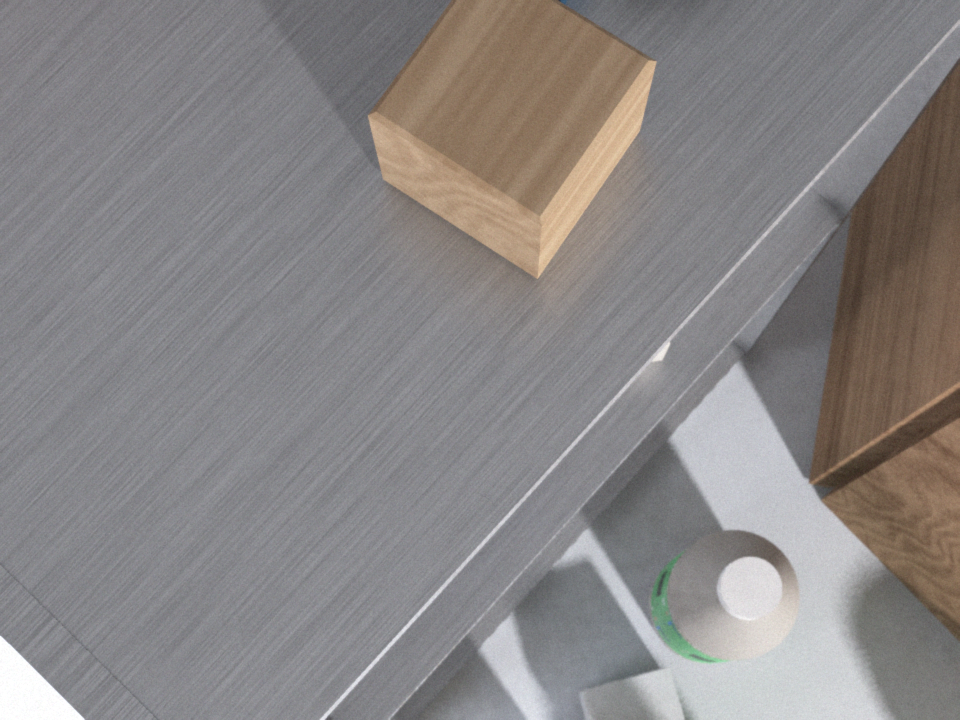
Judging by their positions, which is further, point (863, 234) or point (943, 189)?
point (863, 234)

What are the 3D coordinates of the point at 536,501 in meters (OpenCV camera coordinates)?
(0.024, 0.060, 0.646)

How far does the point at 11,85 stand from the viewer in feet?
1.283

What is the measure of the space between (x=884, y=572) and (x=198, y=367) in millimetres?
646

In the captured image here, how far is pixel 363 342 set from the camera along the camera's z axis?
376 millimetres

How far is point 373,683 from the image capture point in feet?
2.072

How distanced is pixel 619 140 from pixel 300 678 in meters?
0.147

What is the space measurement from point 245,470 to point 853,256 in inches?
25.02

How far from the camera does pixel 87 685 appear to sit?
0.359 m

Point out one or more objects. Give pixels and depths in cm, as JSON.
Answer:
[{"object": "cube", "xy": [511, 121], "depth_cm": 33.8}]

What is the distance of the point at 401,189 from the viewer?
381mm

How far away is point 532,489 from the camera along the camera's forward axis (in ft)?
1.225

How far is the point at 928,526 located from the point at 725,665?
175mm

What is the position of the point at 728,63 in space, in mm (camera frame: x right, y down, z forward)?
(63, -75, 389)

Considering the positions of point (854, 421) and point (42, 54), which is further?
point (854, 421)

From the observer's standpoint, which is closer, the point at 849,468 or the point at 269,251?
the point at 269,251

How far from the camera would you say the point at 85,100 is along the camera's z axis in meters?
0.390

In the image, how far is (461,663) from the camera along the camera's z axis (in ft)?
2.974
